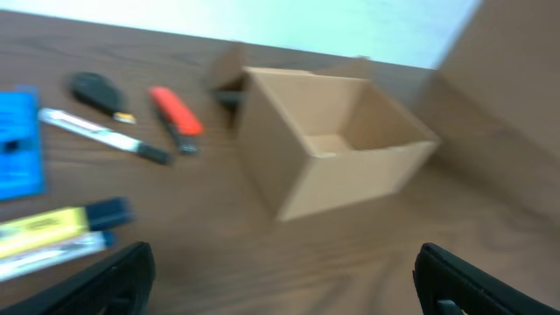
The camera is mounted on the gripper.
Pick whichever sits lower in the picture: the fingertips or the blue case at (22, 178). the fingertips
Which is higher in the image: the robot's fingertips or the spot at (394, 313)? the robot's fingertips
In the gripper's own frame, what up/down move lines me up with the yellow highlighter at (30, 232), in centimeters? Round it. down: 6
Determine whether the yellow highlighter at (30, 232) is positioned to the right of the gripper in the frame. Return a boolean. false
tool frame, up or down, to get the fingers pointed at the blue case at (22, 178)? down
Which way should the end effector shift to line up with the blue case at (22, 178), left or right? left
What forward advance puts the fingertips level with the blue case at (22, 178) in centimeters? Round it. 13
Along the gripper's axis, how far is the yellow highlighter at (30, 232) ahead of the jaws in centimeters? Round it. 9
